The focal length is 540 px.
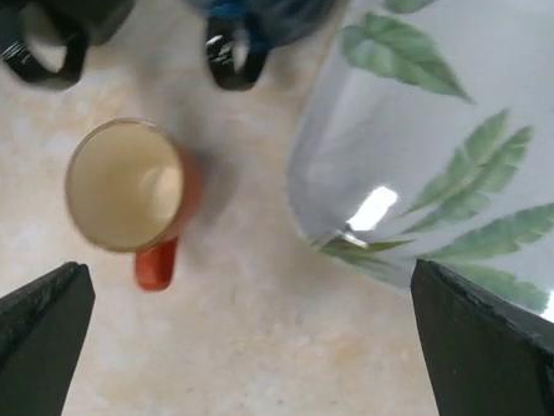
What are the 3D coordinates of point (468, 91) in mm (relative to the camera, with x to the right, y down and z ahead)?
(97, -59, 273)

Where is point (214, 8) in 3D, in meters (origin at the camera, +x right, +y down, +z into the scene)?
(-0.027, -0.086, 0.229)

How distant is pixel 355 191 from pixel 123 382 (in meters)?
0.174

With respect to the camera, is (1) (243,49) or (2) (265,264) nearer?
(1) (243,49)

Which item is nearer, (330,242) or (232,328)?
(330,242)

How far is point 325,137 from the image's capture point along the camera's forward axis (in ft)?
0.948

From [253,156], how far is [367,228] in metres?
0.075

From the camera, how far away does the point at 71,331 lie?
0.132 metres

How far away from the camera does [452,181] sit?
27.4 centimetres

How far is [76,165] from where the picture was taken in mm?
266

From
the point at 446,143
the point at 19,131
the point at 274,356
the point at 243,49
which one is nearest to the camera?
the point at 243,49

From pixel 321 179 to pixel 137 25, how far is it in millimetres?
147

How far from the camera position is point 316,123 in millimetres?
285

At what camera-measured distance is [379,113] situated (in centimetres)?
28.3

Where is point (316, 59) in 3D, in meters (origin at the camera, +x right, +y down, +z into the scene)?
(0.022, -0.082, 0.296)

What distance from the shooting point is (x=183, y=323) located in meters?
0.307

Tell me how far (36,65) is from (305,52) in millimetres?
140

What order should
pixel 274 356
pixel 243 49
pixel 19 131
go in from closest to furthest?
pixel 243 49
pixel 274 356
pixel 19 131

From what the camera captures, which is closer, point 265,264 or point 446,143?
point 446,143

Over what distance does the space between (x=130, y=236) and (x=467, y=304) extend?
18.6 centimetres

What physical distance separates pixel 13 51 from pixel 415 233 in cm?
20.6

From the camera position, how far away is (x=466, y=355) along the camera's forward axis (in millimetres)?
113

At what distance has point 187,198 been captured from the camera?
26.2 cm
